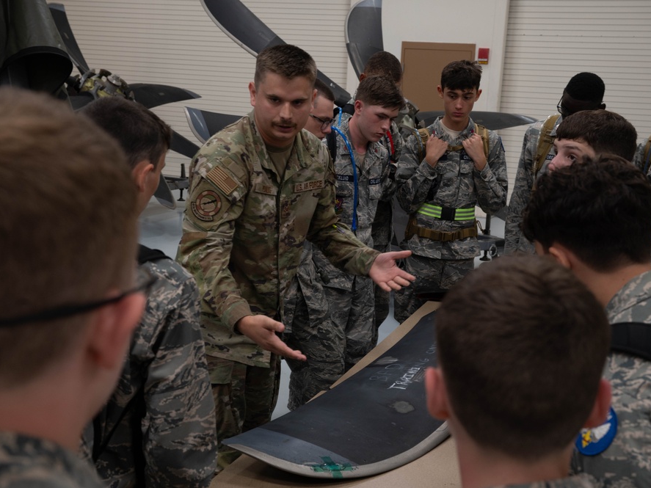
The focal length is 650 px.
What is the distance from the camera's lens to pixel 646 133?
7.32 m

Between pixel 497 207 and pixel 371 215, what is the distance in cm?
73

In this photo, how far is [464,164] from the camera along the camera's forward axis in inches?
141

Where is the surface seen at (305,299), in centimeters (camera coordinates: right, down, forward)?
(-8, 23, 275)

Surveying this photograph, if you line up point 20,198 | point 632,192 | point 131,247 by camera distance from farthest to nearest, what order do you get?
point 632,192
point 131,247
point 20,198

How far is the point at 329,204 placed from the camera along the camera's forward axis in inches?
99.1

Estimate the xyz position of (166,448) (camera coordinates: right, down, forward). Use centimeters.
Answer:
(-35, 44, 142)

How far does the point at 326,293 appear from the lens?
3198 millimetres

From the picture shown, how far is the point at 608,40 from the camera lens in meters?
7.23

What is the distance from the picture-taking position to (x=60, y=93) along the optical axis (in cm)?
258

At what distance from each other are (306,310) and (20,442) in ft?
7.21

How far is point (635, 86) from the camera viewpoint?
7.22 m

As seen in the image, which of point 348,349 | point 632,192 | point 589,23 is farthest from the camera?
point 589,23

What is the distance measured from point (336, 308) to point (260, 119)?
1.24m

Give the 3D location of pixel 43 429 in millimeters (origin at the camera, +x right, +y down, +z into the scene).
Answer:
(-263, 174, 612)

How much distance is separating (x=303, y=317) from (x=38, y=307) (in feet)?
7.37

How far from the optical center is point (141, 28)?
8.93m

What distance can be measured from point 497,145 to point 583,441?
9.09 ft

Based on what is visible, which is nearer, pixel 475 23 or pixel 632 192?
pixel 632 192

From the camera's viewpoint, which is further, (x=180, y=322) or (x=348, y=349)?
(x=348, y=349)

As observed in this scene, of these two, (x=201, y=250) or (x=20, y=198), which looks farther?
(x=201, y=250)

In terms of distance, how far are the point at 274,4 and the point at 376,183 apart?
565cm

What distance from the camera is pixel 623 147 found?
2314 mm
